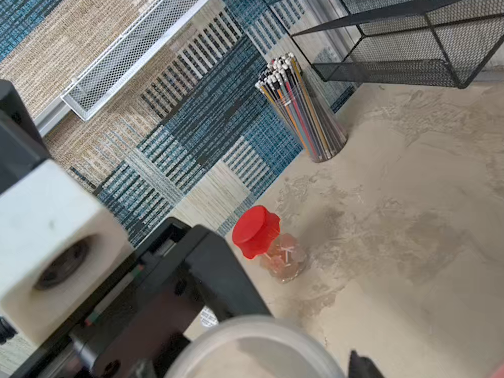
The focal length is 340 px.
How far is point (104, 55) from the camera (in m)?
0.616
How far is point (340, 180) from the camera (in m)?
0.593
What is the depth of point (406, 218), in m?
0.445
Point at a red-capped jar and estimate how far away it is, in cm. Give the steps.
Position in the image: (256, 237)
Edges: (241, 216), (298, 273)
Apparent size = √((298 − 241)² + (273 − 216)²) = 81 px
Real size ≈ 11.6 cm
Depth = focal length × real size / apparent size = 340 × 11.6 / 81 = 48.7 cm
